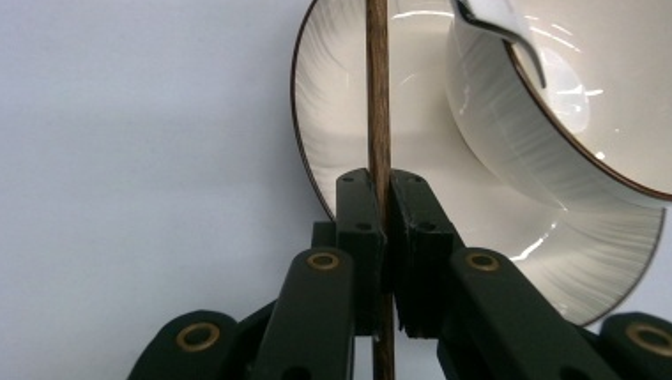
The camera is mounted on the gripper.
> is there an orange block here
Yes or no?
No.
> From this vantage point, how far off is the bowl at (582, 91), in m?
In camera coordinates, the bowl at (582, 91) has a depth of 0.181 m.
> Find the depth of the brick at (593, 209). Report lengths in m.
I can't see the brick here.
